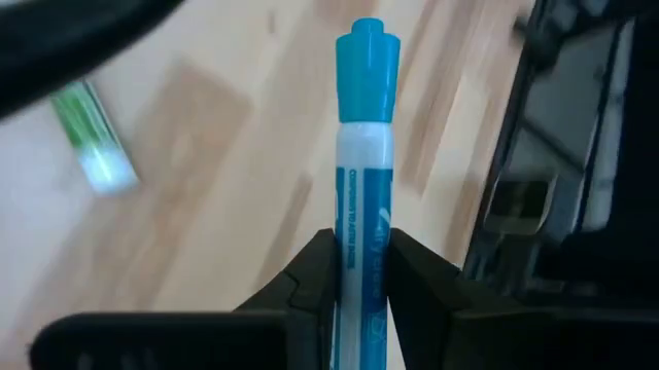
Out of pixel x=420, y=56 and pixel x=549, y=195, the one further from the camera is pixel x=420, y=56.
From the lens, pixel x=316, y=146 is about 20.7cm away.
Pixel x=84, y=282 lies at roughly 15.2cm from the camera.
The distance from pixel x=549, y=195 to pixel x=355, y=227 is 18.7cm.
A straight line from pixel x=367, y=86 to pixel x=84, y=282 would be 15.6cm long.
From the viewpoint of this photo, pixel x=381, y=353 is 8.8cm away.
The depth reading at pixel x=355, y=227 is 8.7cm.
